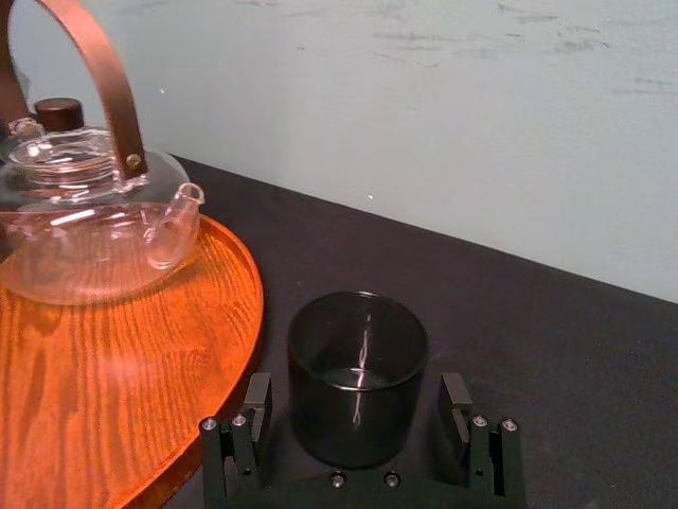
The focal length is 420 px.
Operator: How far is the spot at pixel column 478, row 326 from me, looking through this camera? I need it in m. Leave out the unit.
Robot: 0.296
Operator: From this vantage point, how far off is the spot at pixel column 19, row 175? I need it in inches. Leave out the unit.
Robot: 10.2
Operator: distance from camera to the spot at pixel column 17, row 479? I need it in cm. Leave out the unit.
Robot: 18.9
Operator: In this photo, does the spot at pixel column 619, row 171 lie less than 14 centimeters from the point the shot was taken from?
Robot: no
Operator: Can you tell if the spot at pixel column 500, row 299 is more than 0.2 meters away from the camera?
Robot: yes
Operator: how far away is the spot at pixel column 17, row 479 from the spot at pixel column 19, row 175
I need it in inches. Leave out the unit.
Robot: 6.9
